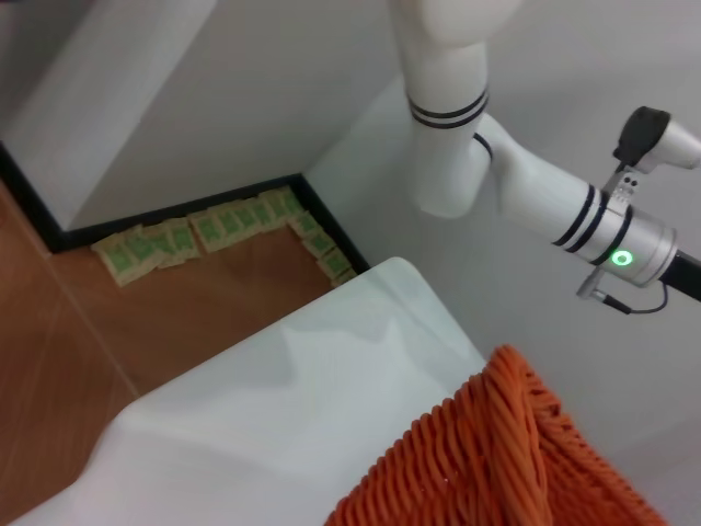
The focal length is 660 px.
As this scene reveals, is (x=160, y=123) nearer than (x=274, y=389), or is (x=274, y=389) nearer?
(x=274, y=389)

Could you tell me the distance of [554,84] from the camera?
137.6 centimetres

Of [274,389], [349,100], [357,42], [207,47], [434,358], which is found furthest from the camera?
[349,100]

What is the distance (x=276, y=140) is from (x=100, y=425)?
741 mm

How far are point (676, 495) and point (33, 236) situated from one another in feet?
4.408

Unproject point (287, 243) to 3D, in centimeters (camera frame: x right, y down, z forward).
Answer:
(-18.8, -5.6, 177.1)

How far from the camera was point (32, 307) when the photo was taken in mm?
1208

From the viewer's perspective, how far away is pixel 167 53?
3.371ft

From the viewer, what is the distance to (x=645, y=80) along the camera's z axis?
1279mm

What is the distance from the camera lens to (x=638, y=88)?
1292mm

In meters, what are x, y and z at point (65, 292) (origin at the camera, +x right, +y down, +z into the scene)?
(-0.555, 0.052, 1.268)

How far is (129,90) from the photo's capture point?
1.092 m

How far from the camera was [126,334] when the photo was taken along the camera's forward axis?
130.5cm

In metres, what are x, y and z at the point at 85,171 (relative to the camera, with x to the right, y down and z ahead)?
(-0.495, -0.170, 1.218)

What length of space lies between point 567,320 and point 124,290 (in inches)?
38.99

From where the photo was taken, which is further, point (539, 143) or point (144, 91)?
point (539, 143)

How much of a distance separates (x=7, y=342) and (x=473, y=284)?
1.044m

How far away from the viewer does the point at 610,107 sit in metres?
1.336

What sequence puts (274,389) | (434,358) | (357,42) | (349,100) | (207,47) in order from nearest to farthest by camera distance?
(274,389)
(434,358)
(207,47)
(357,42)
(349,100)

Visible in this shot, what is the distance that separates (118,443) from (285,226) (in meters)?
1.410

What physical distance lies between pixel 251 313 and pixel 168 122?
53.7cm

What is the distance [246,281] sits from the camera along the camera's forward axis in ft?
5.256
